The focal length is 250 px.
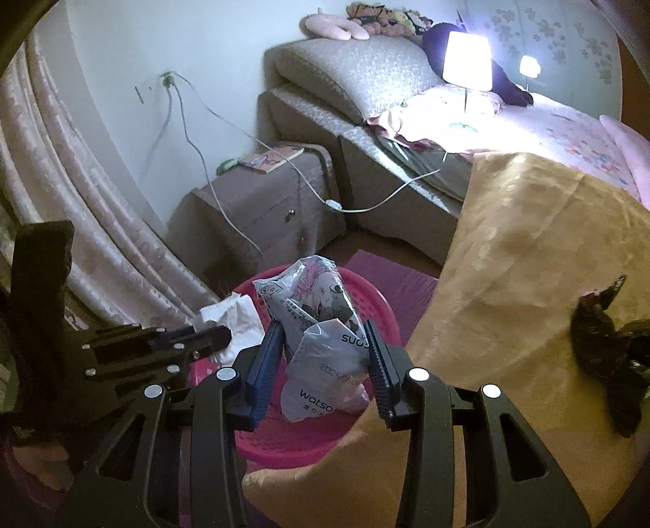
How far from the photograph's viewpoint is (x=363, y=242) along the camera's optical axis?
1.058m

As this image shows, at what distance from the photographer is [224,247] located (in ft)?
3.424

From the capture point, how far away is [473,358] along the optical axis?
0.381 ft

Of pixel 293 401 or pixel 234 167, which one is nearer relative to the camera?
pixel 293 401

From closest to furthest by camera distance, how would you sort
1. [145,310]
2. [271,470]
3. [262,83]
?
[271,470]
[145,310]
[262,83]

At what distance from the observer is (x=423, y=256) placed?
0.922 meters

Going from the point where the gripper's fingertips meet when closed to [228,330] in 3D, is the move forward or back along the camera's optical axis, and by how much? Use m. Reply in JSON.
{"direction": "forward", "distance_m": 0.043}

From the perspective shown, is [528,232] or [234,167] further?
[234,167]

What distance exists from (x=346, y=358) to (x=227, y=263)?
45.98 inches

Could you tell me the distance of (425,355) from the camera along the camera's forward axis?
0.422ft

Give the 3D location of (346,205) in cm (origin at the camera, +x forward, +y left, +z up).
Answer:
(102.3, -9.9, 25.9)

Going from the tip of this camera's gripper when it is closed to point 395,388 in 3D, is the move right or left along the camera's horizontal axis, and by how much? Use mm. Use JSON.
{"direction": "right", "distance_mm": 23}

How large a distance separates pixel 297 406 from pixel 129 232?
2.228 feet

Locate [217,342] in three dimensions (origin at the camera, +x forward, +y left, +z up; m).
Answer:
(0.162, 0.076, -0.053)

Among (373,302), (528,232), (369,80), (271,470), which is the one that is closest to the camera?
(271,470)

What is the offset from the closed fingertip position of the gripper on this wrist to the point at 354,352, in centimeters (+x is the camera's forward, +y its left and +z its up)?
(-3.2, -1.2, 0.2)

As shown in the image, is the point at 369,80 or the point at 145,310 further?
the point at 369,80

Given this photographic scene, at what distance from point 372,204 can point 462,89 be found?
79.8 centimetres

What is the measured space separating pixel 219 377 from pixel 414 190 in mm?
780

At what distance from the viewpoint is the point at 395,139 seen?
2.419 ft

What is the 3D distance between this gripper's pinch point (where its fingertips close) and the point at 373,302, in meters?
0.109

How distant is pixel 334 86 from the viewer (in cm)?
74.5

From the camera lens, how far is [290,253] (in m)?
0.951

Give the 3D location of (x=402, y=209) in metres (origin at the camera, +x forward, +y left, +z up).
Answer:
(0.821, -0.276, 0.199)

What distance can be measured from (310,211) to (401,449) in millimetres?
877

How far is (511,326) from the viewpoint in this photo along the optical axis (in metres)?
0.119

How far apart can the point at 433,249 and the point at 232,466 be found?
2.928 feet
